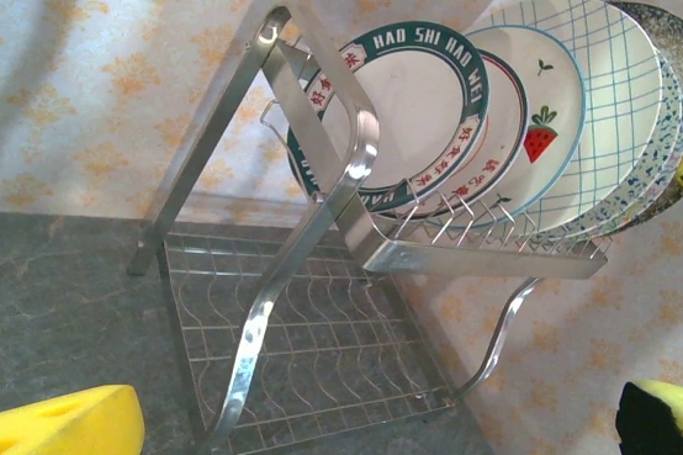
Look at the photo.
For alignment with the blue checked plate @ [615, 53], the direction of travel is right.
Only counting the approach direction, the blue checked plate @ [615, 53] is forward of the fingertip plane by 39 centimetres.
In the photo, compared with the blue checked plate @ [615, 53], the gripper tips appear lower.
